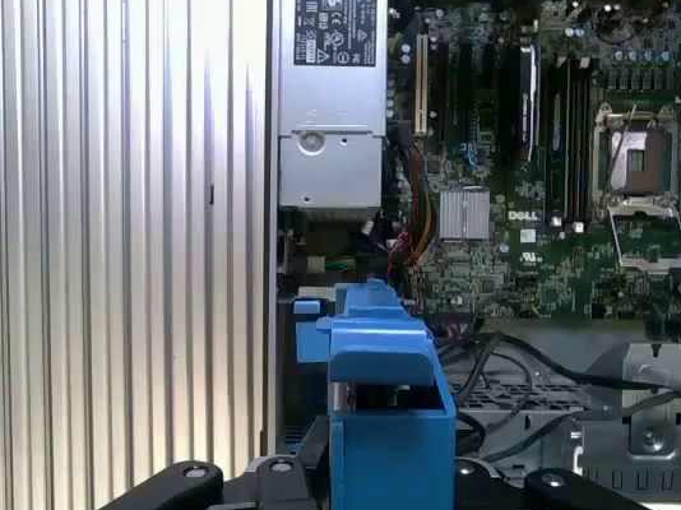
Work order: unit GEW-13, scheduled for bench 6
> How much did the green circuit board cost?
The photo can't tell.
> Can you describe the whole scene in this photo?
An opened computer is seen from above, with a green circuit board on the right and a silver metal box with a black label near the top middle. A blue plastic part sits at the bottom center between dark gripper parts, with black cables to its right. The left side is filled by a ridged, light metallic surface.
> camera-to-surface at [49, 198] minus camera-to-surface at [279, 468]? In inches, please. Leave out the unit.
13.6
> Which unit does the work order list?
The work order lists unit GEW-13.
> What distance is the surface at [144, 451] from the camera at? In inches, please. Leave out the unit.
18.0
